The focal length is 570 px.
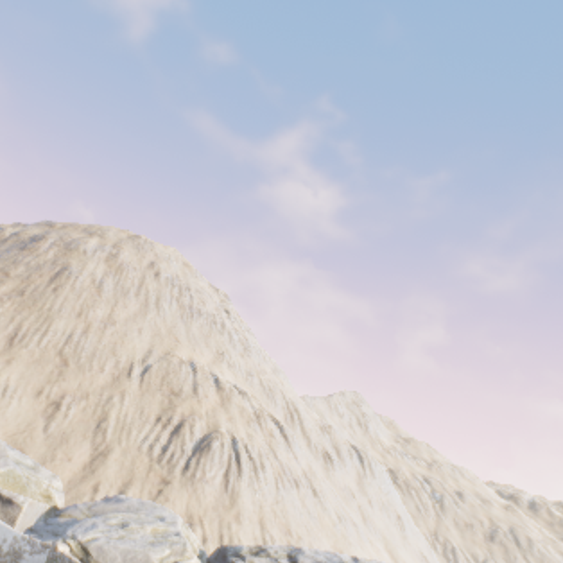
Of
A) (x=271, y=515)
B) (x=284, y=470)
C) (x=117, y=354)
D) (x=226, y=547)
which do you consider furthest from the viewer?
(x=117, y=354)

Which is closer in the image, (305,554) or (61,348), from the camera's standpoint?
(305,554)

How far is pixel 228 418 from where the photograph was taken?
65629 mm

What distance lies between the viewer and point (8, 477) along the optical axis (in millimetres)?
30497

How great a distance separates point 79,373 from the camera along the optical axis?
204ft

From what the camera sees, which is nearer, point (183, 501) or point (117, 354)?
point (183, 501)

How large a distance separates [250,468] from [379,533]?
27.4m

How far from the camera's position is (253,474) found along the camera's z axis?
5781 centimetres

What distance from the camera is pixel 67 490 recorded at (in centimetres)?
4536

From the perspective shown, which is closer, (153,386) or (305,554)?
(305,554)

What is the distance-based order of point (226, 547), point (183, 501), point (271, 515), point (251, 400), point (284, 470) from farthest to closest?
1. point (251, 400)
2. point (284, 470)
3. point (271, 515)
4. point (183, 501)
5. point (226, 547)

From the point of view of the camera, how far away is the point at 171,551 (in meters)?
26.1

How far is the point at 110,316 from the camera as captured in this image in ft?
250

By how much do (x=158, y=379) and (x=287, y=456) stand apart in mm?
17836

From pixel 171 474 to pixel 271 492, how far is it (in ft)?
36.6

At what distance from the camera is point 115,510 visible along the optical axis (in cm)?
3119

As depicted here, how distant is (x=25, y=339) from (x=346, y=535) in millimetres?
42170

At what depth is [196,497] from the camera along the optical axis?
50.4 meters

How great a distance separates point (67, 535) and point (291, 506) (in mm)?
35628

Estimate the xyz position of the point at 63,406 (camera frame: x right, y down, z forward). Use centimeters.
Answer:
(-2251, 1306, 5566)

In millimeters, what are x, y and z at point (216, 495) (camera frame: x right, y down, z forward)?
(-6299, 20030, 51735)

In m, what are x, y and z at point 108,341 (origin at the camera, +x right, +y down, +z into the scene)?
(-22.44, 8.05, 70.66)

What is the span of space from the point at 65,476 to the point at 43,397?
39.1 feet
